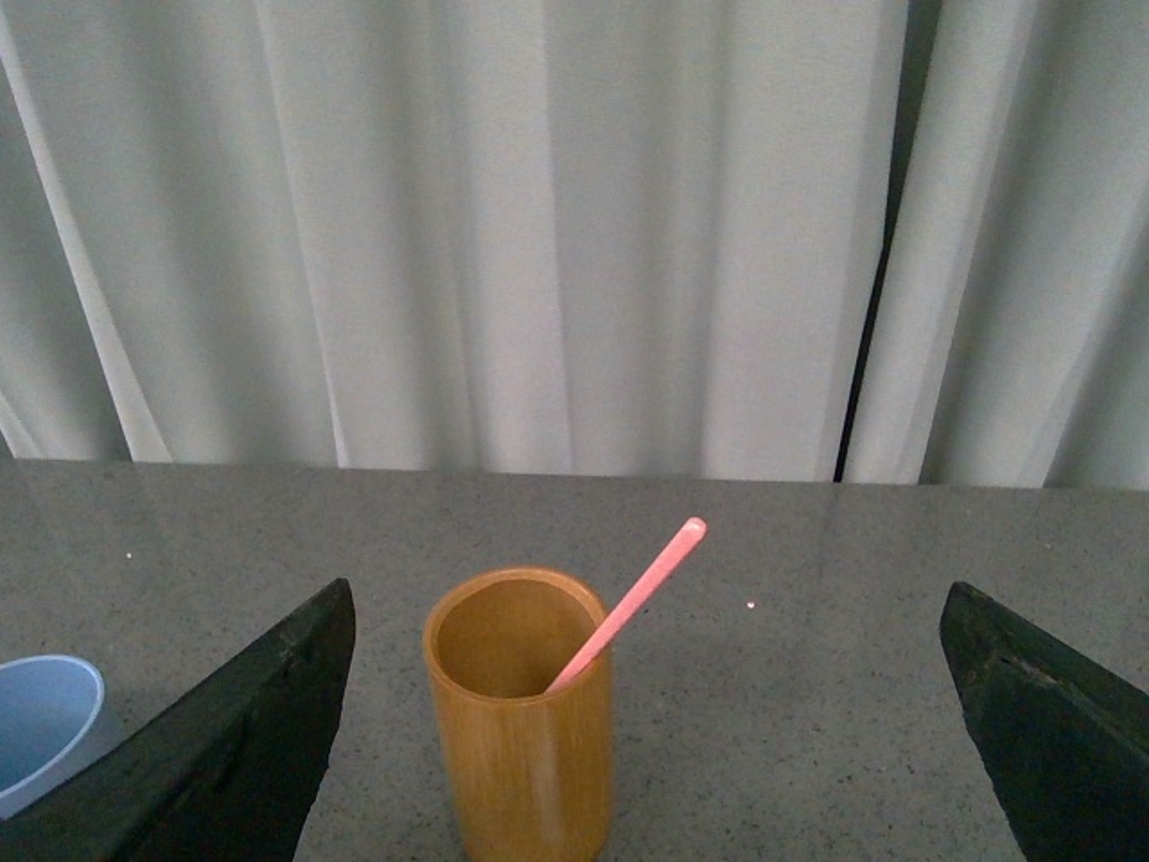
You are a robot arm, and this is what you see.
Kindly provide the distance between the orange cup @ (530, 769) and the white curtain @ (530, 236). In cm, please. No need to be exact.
38
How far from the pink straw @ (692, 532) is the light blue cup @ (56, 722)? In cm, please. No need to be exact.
32
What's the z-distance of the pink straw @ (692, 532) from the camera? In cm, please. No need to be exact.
23
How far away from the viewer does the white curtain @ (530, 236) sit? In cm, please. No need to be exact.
54
